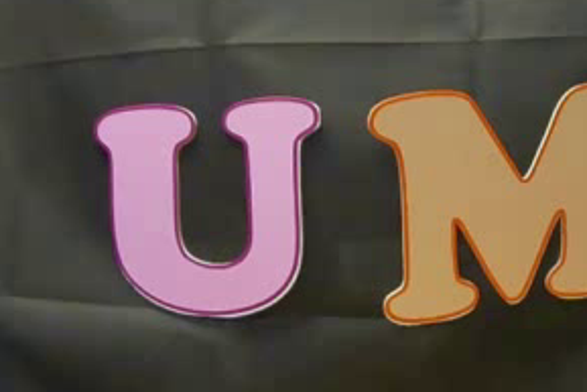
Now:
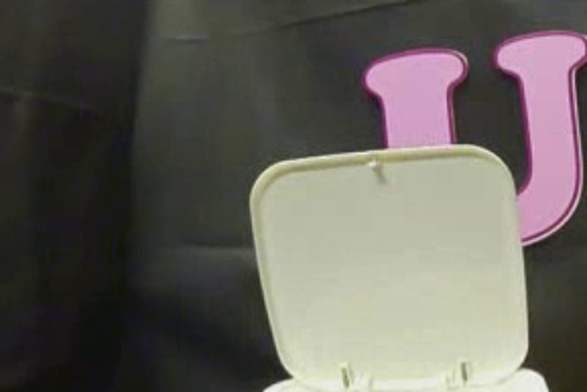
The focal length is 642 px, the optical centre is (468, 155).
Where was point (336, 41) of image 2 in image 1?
[77, 86]
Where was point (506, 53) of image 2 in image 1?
[235, 116]
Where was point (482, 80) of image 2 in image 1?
[209, 142]
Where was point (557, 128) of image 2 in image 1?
[279, 198]
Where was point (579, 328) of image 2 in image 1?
out of view
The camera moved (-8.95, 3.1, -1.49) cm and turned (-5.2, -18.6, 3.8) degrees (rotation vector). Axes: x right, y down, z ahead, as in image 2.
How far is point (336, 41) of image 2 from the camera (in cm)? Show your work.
Same point in image 1: (77, 86)
Lens distortion: too large to triangulate
Depth by eye ≈ 89.2 cm
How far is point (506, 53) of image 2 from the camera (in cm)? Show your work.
Same point in image 1: (235, 116)
Lens distortion: too large to triangulate
Depth by eye ≈ 81.5 cm
